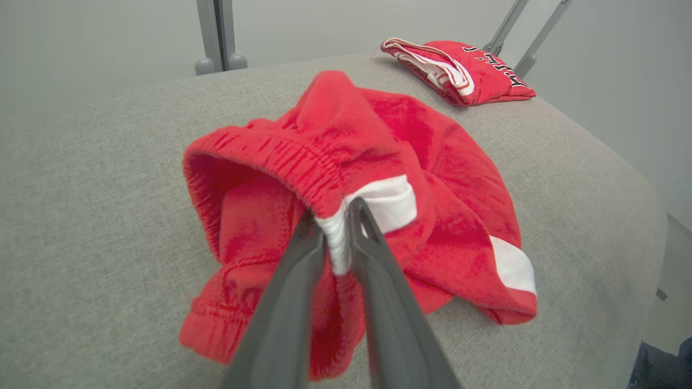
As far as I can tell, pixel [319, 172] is 9.2cm from the camera.
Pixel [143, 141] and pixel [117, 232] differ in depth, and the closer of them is pixel [117, 232].
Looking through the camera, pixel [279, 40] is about 59.6cm away.
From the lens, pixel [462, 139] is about 19.3cm away.
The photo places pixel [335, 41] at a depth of 67.8cm.
